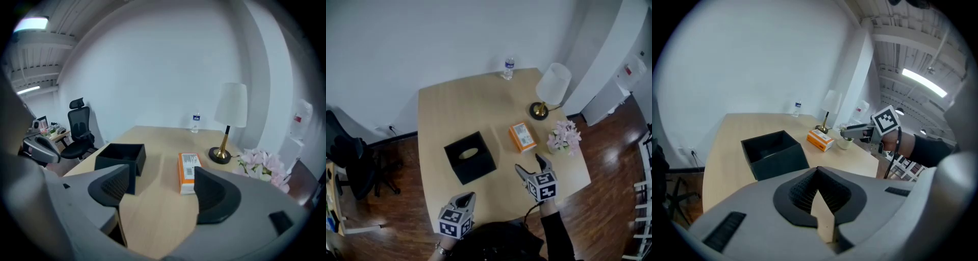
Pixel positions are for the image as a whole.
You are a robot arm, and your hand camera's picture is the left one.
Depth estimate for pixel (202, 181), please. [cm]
Its depth is about 6.3 centimetres.
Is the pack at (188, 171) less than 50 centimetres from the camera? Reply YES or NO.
YES
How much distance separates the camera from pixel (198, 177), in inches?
2.8 inches.
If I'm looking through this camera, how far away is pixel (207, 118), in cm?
It's about 69.7 centimetres away.
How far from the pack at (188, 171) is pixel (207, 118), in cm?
Roughly 63.5 centimetres in a straight line.
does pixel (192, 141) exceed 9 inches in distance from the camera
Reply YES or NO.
YES
